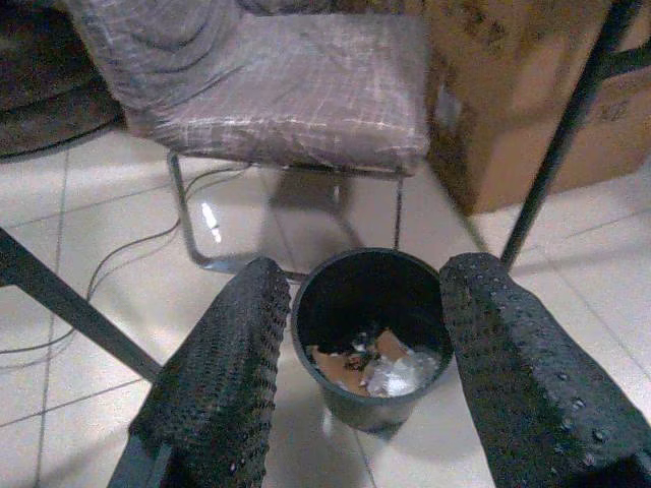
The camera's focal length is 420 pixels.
Estimate depth: pixel column 558, row 83.
A) 73.2 cm B) 15.6 cm C) 26.1 cm D) 43.7 cm
A
Say which is nearer to the lens: pixel column 497, row 189 or pixel column 107, row 449.
A) pixel column 107, row 449 B) pixel column 497, row 189
A
What's the camera-distance offset of pixel column 245, row 212 beyond pixel column 111, row 327?
A) 25.0 cm B) 99.9 cm C) 50.0 cm
C
Which is nearer to the camera, would you say: pixel column 596, row 263 or pixel column 347, row 338?
A) pixel column 347, row 338 B) pixel column 596, row 263
A
What is the Euclidean distance between pixel column 596, row 263 and pixel column 111, row 327?
A) 94.1 cm B) 158.3 cm C) 266.2 cm D) 56.0 cm
A
